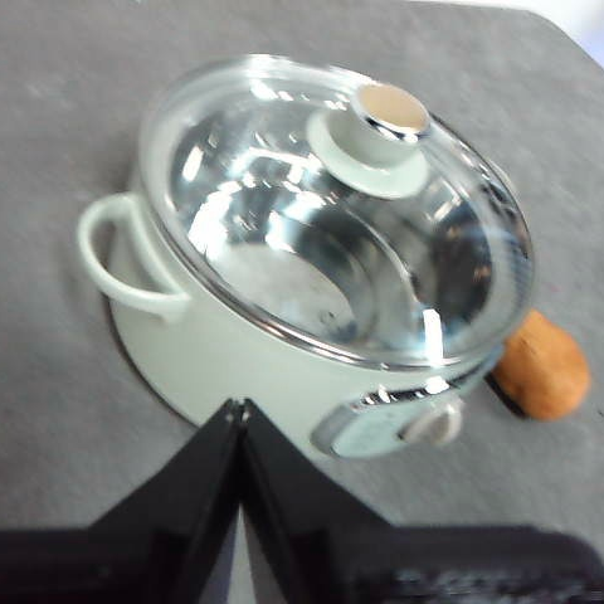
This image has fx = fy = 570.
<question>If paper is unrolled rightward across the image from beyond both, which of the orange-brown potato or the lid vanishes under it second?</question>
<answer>The orange-brown potato.</answer>
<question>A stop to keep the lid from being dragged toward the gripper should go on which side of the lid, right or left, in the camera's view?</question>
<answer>Left.</answer>
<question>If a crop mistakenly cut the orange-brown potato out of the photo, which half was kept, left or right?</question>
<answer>Left.</answer>
